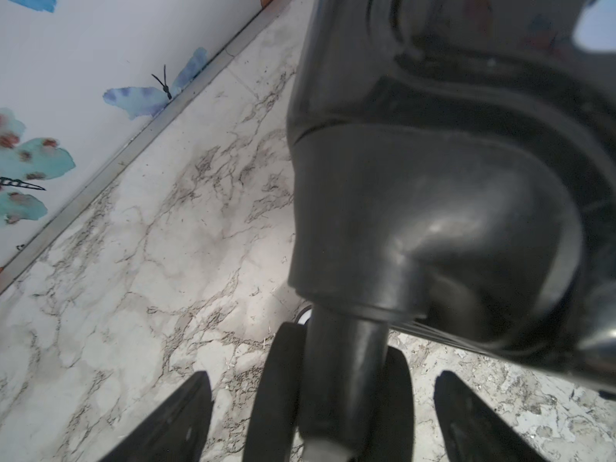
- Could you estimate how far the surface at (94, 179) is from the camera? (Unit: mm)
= 343
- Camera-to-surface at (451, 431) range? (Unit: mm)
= 77
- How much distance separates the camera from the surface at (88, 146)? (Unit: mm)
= 328
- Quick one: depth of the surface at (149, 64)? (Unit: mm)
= 314
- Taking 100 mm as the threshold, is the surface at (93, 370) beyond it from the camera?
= yes
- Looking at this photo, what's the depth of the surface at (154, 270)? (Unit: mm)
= 315
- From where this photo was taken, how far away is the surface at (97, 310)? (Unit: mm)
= 314
